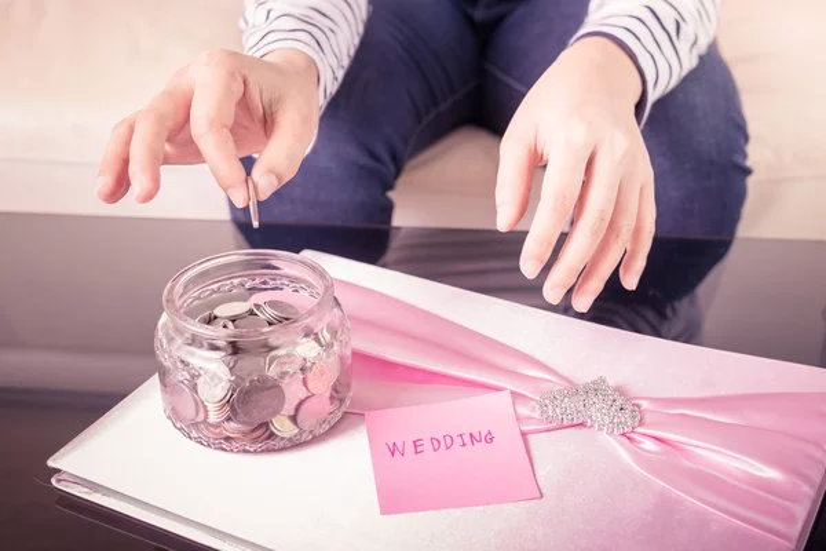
What is the true 3D distance from the glass jar seen at column 253, row 351 to the coin held between fingers seen at column 252, row 203? Tell me briefly. Answer: Estimated: 9.7 cm.
What is the true 3D distance from the silver coin seen at column 258, row 401 to the pink sticky note seen at column 449, row 455? Tell me briefly. Answer: Estimated: 9.5 cm.
I need the length of the pink sticky note. Tell me briefly. Answer: I'd say 7.2 cm.
